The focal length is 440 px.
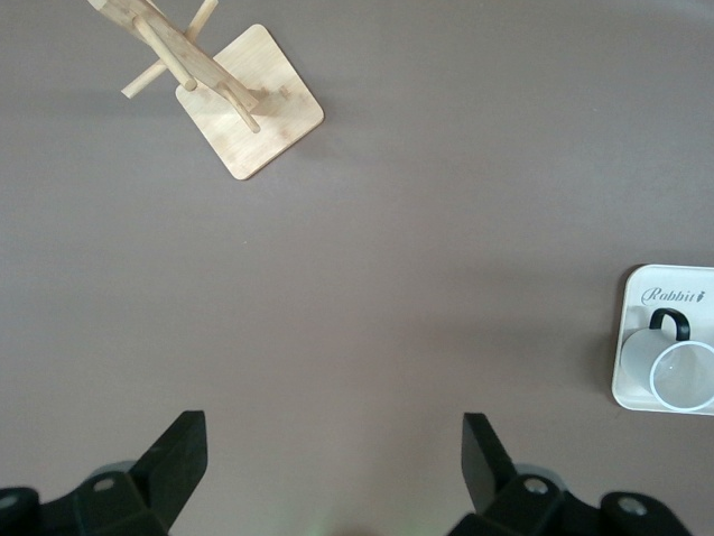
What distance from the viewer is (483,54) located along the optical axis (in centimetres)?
60.3

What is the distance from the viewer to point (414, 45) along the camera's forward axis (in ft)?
1.995

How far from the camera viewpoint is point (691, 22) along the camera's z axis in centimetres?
57.9

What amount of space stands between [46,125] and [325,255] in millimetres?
466

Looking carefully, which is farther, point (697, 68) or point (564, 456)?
point (564, 456)

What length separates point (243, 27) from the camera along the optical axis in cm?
62.1

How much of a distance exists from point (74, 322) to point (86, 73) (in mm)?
383

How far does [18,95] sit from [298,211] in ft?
1.494

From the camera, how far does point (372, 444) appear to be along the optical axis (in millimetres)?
688

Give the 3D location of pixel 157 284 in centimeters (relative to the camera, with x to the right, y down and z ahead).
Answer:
(-31.2, 2.5, 67.9)

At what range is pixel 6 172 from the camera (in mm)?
671

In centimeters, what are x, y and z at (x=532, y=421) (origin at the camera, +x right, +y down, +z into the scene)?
(27.3, 23.8, 66.5)

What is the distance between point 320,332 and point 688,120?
23.79 inches

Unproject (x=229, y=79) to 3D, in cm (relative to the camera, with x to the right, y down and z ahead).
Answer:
(-15.3, -22.6, 52.1)

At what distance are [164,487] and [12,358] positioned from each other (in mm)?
787

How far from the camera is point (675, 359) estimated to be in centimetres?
62.0

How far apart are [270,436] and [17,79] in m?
0.666

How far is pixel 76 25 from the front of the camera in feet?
2.086

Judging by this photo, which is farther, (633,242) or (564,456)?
(564,456)

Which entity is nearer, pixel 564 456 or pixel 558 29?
pixel 558 29

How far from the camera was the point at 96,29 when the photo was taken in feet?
2.083
